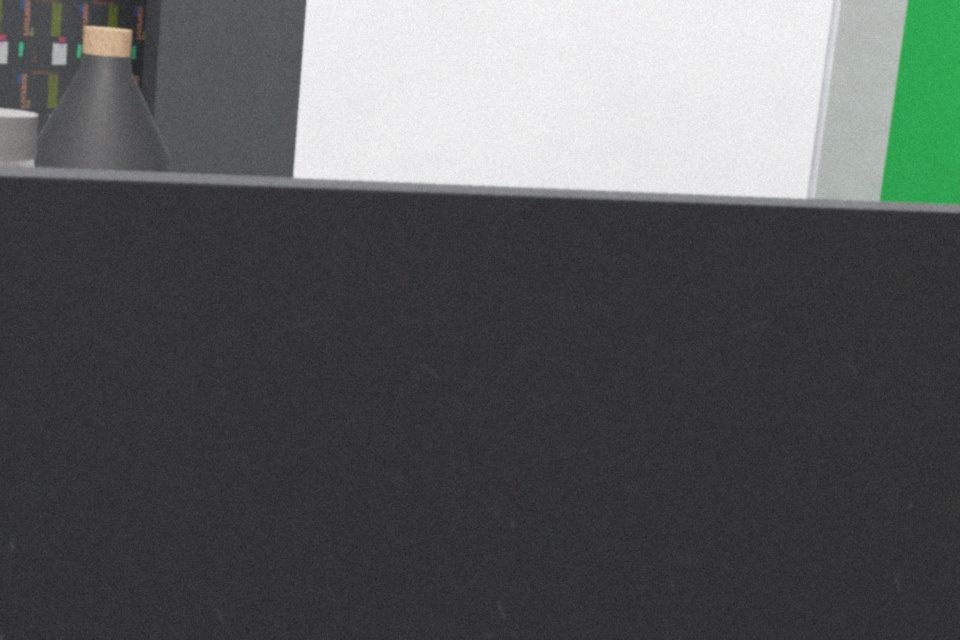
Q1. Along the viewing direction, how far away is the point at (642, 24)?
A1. Looks like 0.798 meters.

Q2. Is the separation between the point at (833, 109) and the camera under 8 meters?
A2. Yes

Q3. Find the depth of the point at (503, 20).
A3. About 0.810 meters.

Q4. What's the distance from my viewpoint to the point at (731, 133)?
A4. Roughly 0.799 meters from the viewpoint.

